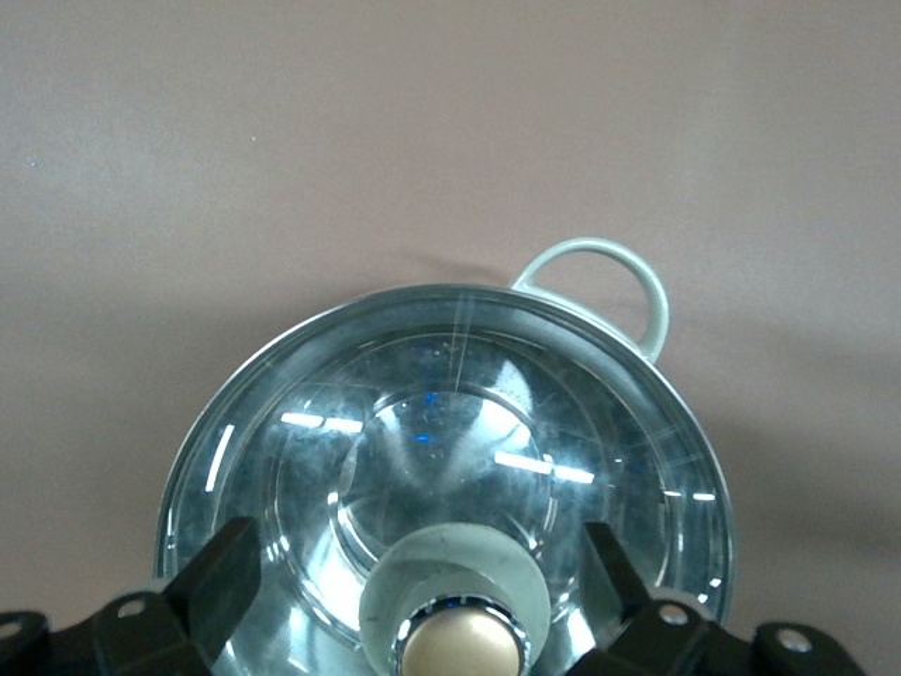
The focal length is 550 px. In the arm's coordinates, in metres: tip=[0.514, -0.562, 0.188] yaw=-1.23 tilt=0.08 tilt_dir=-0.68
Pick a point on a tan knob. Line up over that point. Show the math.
Tan knob: pixel (461, 641)
Spot straight below the gripper: (420, 425)
Offset right in the image ≈ 0.012 m
Offset up in the image ≈ -0.030 m
Image right, in the arm's axes = (cos(yaw), sin(yaw)) = (cos(-1.23), sin(-1.23)) = (0.334, -0.942)
Image up, in the arm's axes = (-sin(yaw), cos(yaw)) = (0.942, 0.334)
Move = offset right * image right + offset up * image up = 0.012 * (0.334, -0.942) + (-0.030) * (0.942, 0.334) = (-0.024, -0.021) m
Target = tip + move = (0.514, -0.562) + (-0.024, -0.021) = (0.490, -0.583) m
Length of the move = sqrt((-0.024)^2 + (-0.021)^2) = 0.032 m
Lined up before the move (within 0.02 m)? 0.032 >= 0.02, so no
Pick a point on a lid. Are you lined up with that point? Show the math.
Lid: pixel (414, 409)
Spot straight below the gripper: (420, 425)
Offset right in the image ≈ -0.002 m
Offset up in the image ≈ 0.023 m
Image right, in the arm's axes = (cos(yaw), sin(yaw)) = (cos(-1.23), sin(-1.23)) = (0.334, -0.942)
Image up, in the arm's axes = (-sin(yaw), cos(yaw)) = (0.942, 0.334)
Move = offset right * image right + offset up * image up = -0.002 * (0.334, -0.942) + 0.023 * (0.942, 0.334) = (0.021, 0.010) m
Target = tip + move = (0.514, -0.562) + (0.021, 0.010) = (0.535, -0.552) m
Length of the move = sqrt(0.021^2 + 0.010^2) = 0.023 m
Lined up (within 0.02 m)? 0.023 >= 0.02, so no
